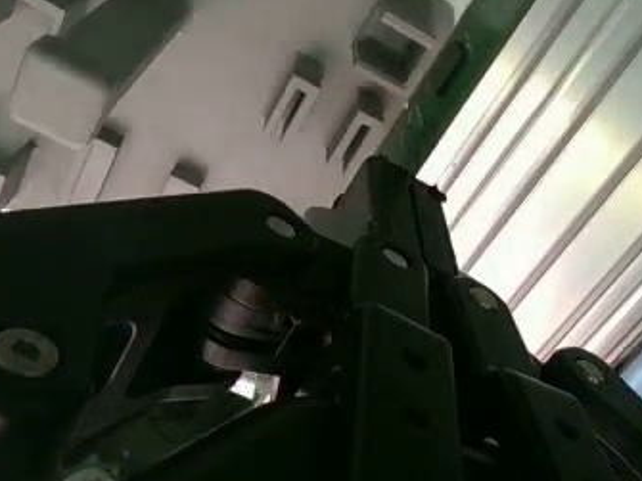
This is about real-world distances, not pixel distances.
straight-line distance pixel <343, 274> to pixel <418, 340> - 3cm.
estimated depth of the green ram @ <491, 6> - 17cm.
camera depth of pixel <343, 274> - 12cm.
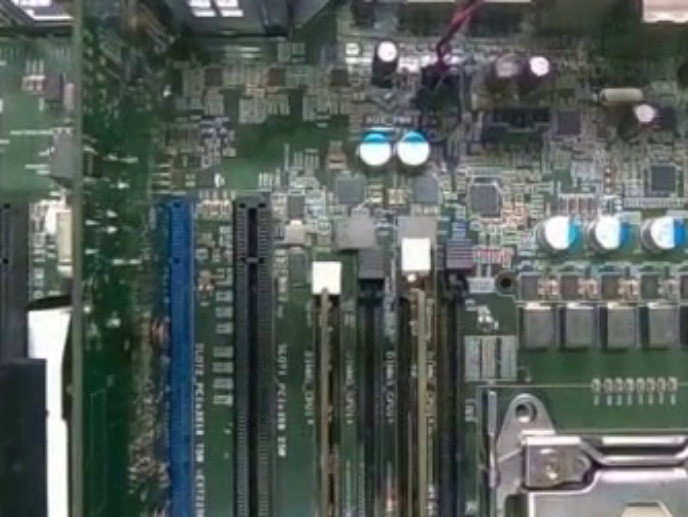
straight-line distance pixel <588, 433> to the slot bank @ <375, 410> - 5cm.
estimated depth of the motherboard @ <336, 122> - 21cm.
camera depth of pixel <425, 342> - 20cm.
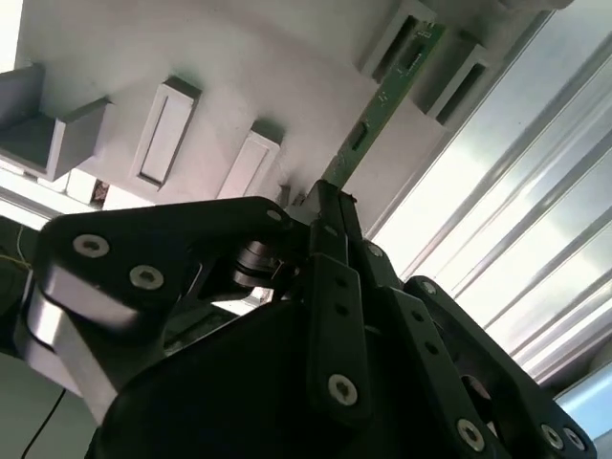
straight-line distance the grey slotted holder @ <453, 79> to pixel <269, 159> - 9cm.
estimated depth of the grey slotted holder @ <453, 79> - 17cm.
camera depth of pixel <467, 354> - 10cm.
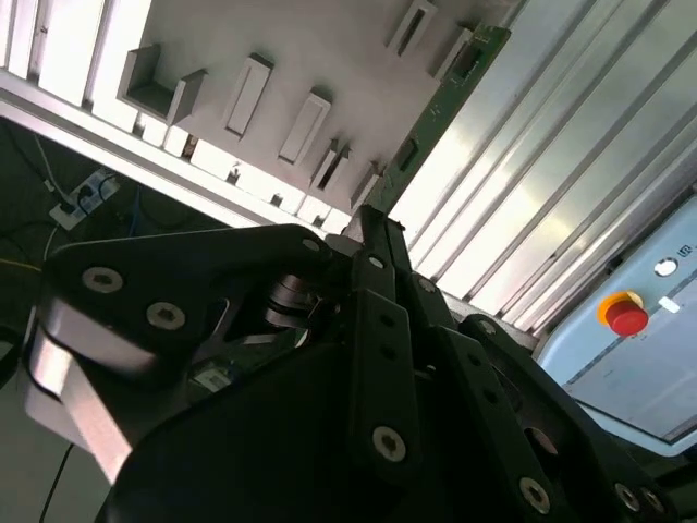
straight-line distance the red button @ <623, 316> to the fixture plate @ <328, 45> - 31cm.
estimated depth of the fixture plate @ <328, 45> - 29cm.
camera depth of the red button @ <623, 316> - 35cm.
